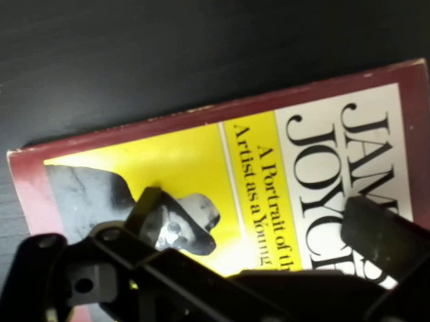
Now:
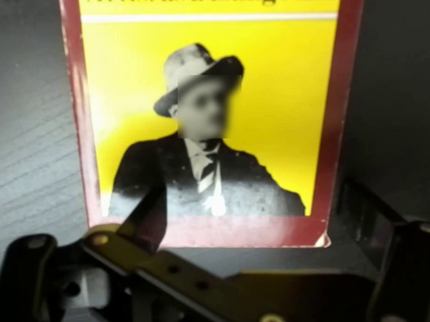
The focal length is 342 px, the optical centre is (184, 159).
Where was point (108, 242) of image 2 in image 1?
on the gripper
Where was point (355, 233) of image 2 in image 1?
on the gripper
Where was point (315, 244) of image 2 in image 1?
out of view
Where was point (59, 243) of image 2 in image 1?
on the gripper
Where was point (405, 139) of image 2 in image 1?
out of view
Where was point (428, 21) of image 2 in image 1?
out of view
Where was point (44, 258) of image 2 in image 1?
on the gripper
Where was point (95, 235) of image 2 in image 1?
on the gripper
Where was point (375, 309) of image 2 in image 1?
on the gripper
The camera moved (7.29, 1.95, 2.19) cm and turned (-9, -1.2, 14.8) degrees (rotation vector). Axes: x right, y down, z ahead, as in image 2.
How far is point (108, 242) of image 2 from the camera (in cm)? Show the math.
Match in image 1: it moves with the camera, so can't triangulate
Estimated depth ≈ 11.0 cm
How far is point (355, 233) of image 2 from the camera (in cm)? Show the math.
Match in image 1: it moves with the camera, so can't triangulate
Estimated depth ≈ 14.9 cm
